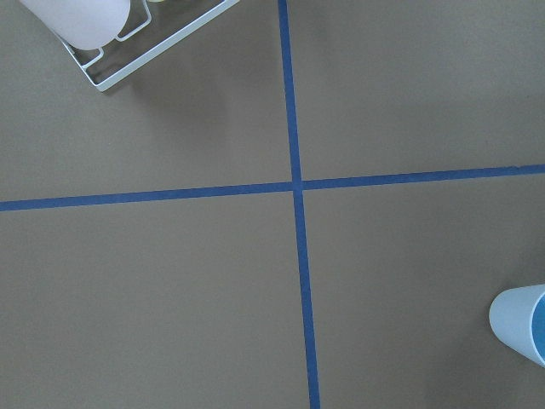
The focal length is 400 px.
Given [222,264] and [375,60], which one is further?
[375,60]

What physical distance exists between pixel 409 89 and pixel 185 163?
0.254 metres

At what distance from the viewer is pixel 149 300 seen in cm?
40.1

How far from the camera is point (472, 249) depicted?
0.406m

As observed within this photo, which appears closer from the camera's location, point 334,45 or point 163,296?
point 163,296

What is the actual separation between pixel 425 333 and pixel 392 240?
9.7 cm

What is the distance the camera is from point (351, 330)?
1.300 ft

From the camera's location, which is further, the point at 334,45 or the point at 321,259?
the point at 334,45

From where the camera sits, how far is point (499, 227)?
40.9 cm

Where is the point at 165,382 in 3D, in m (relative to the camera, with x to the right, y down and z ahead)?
(-0.106, 0.173, 0.390)

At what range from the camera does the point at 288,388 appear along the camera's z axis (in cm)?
38.9

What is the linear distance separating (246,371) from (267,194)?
17.8 centimetres

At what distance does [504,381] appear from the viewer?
389 mm

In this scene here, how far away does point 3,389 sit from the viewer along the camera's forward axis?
0.390 metres

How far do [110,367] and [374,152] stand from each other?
34.7 cm

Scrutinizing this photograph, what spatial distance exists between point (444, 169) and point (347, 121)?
0.114m

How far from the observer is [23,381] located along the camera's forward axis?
1.282ft

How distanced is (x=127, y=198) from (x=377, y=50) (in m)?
0.314

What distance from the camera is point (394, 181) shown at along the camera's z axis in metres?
0.416

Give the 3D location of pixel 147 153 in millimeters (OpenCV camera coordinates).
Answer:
(-133, -56, 422)

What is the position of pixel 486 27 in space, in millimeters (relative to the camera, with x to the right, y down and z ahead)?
(238, -200, 439)
